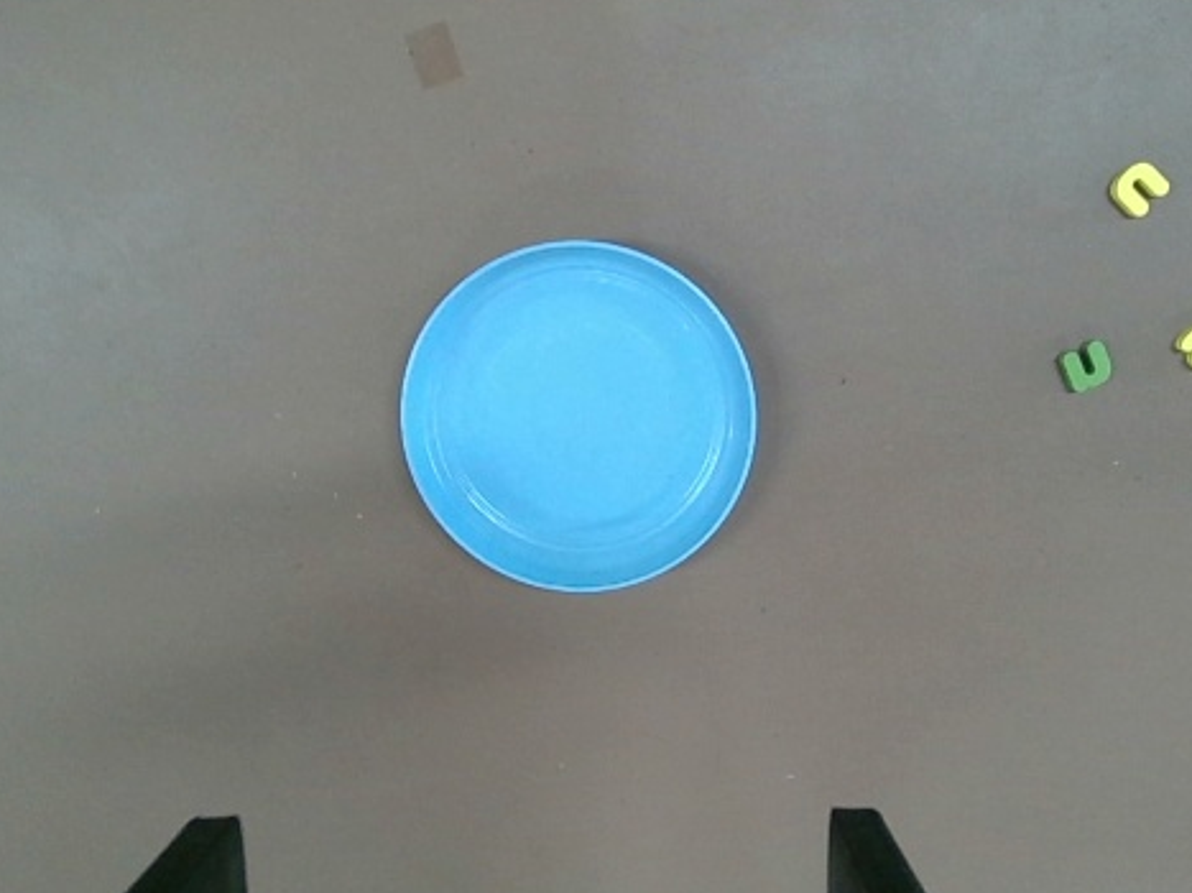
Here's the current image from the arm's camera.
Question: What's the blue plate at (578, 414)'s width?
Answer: around 19.7 cm

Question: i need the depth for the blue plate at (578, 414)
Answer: around 56.7 cm

